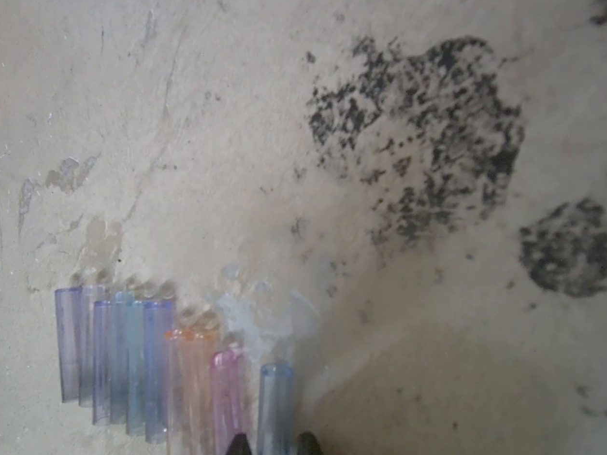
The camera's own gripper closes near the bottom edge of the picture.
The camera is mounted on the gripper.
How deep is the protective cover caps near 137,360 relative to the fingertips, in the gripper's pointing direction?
Roughly 36 millimeters ahead of the tips.
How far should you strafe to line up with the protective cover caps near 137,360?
Around 53 millimeters left.
